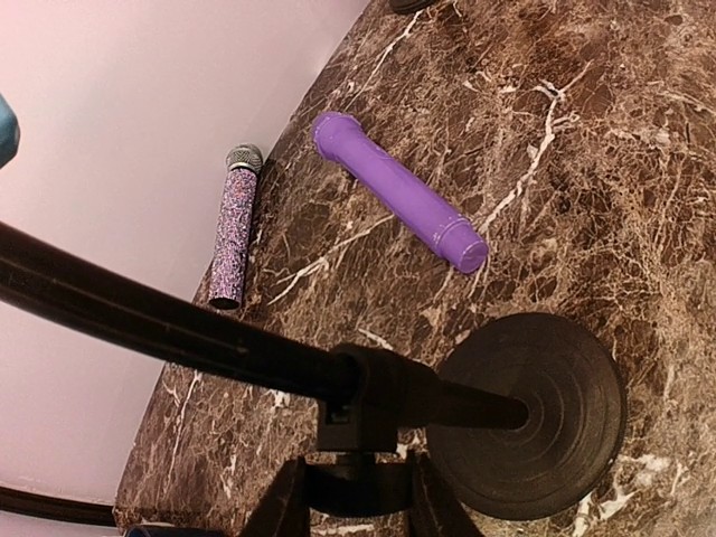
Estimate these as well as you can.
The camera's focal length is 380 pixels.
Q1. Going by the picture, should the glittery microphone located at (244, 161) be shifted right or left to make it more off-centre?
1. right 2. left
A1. 2

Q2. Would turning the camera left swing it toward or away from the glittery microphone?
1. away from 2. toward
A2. 2

